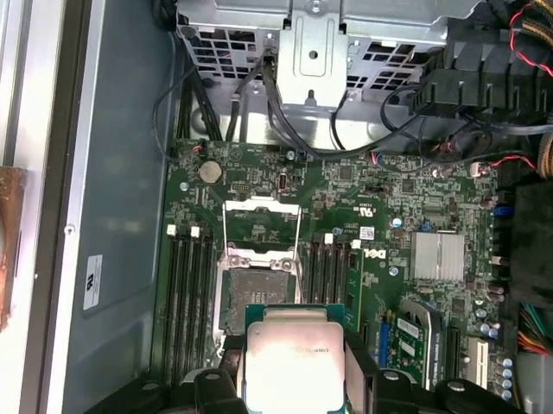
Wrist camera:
Q1. If the goal is to get the silver heat sink seen at (436, 254) nearer the photo's vertical midline, should I tap its right or left side?
A1. right

Q2. If the silver heat sink seen at (436, 254) slid sideways at a constant speed, which way, left or right, would get it out of the photo later?
A2. left

